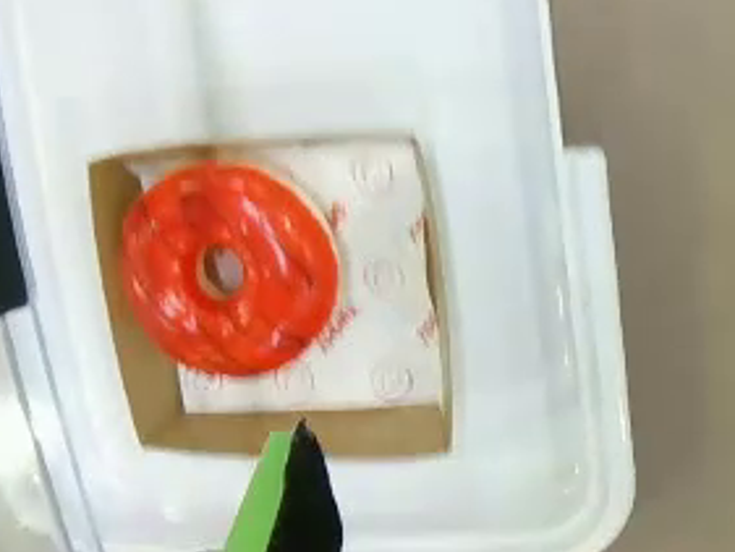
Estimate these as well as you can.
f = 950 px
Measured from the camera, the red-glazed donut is 36 centimeters away.
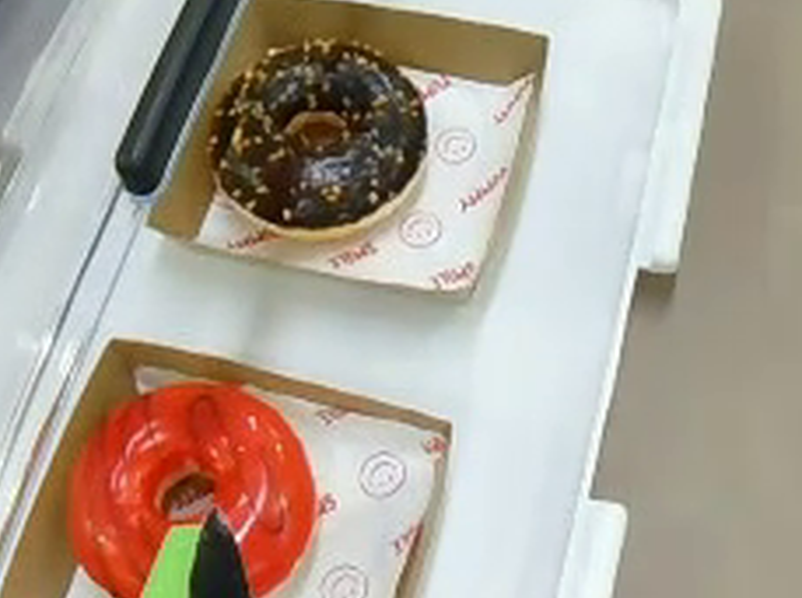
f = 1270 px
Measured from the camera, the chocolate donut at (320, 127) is 54 centimeters away.
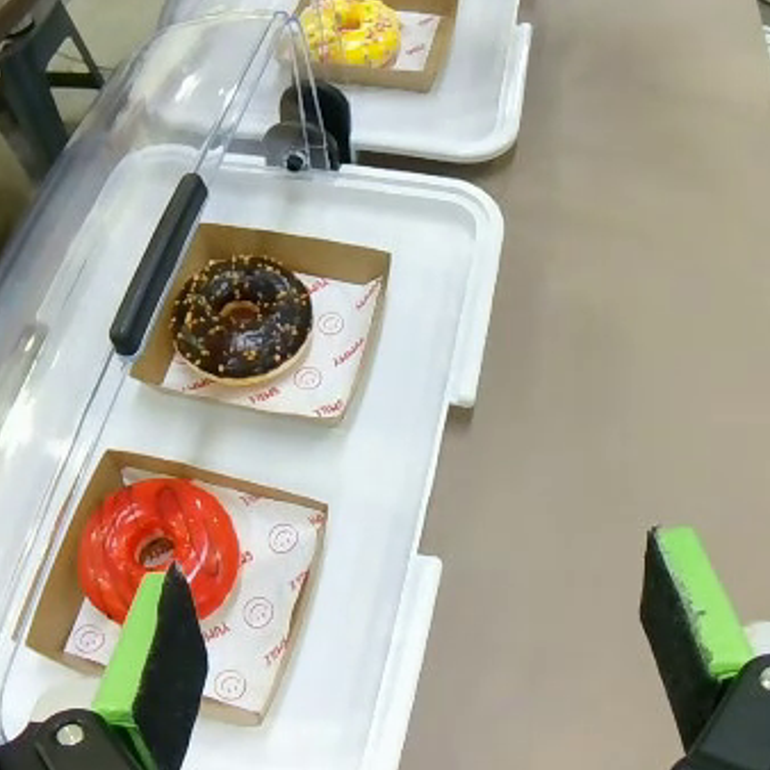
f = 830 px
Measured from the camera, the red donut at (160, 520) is 45 centimeters away.
